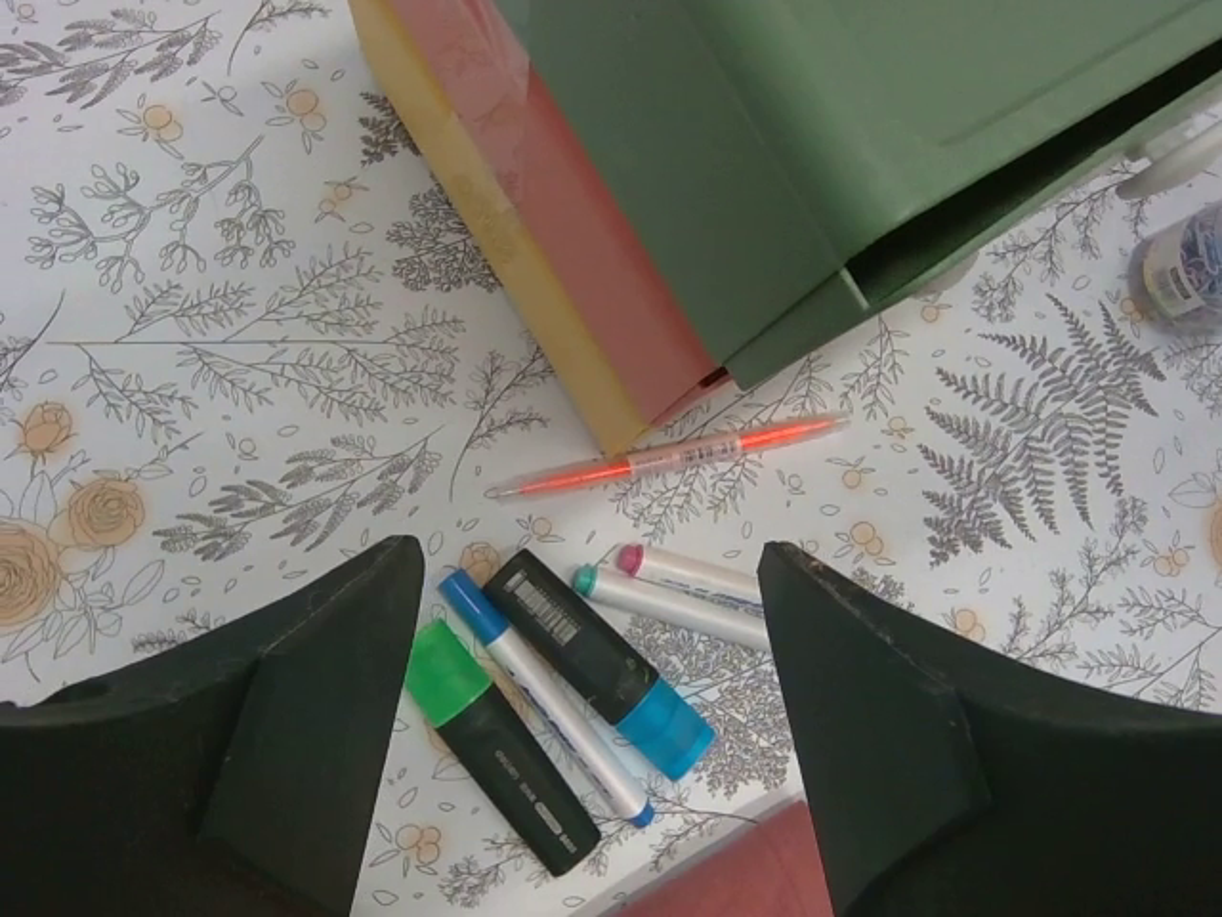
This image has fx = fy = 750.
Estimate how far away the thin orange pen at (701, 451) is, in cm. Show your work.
Actual size ≈ 15.9 cm
Edges: (485, 495), (847, 422)
Size in pixels = √((847 - 485)² + (495 - 422)²) = 369 px
Depth = focal length × actual size / size in pixels = 750 × 15.9 / 369 = 32.3 cm
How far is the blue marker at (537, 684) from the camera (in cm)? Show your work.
Actual size ≈ 12.0 cm
Edges: (452, 576), (646, 822)
Size in pixels = √((646 - 452)² + (822 - 576)²) = 313 px
Depth = focal length × actual size / size in pixels = 750 × 12.0 / 313 = 28.8 cm
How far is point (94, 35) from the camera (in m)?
0.305
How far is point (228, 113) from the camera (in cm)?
30.9
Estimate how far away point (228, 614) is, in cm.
28.4
